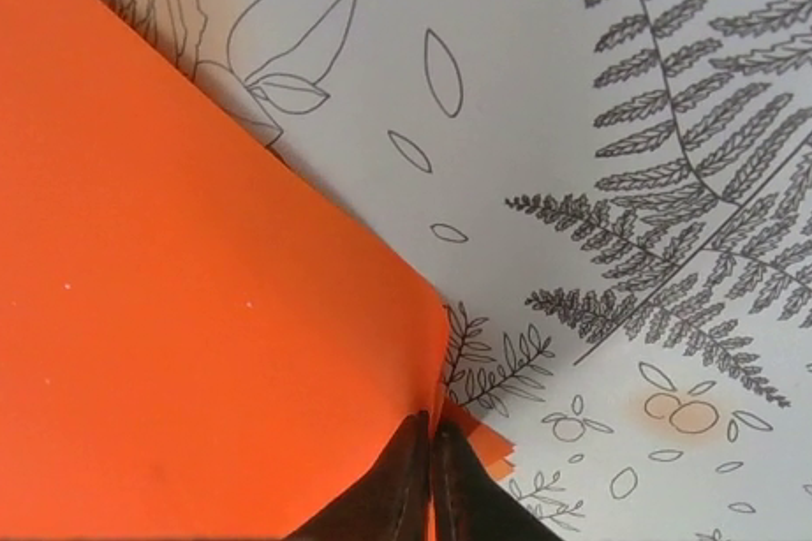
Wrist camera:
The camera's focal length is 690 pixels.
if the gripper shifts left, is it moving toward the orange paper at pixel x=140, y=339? yes
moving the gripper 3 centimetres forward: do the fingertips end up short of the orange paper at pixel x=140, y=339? no
